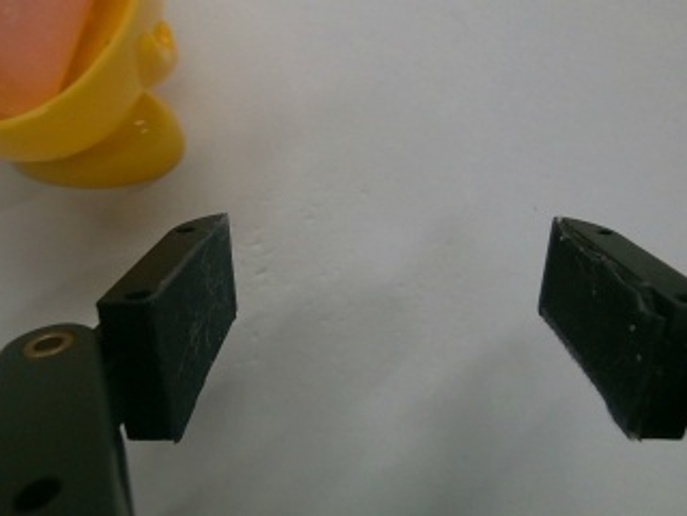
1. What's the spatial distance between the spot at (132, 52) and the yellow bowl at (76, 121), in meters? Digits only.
0.019
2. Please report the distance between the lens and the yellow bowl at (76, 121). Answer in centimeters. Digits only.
9.4
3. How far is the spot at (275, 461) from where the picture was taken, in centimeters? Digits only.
11.3
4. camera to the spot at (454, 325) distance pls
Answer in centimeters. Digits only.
13.2
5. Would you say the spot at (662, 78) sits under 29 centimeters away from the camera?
yes
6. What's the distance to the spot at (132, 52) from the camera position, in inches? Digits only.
3.9
